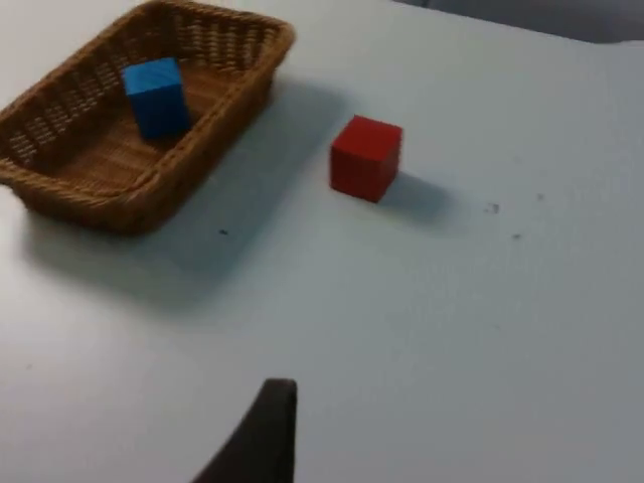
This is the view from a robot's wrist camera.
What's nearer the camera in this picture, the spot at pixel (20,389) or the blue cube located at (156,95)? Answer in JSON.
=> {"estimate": "spot at pixel (20,389)"}
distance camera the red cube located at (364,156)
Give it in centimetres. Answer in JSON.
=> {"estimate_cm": 52.0}
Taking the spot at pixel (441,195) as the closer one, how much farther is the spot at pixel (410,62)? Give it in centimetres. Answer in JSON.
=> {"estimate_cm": 14.5}
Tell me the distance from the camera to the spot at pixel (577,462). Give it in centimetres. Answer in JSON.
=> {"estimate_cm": 39.0}
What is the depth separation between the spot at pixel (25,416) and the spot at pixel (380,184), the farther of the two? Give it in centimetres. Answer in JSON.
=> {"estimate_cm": 10.9}
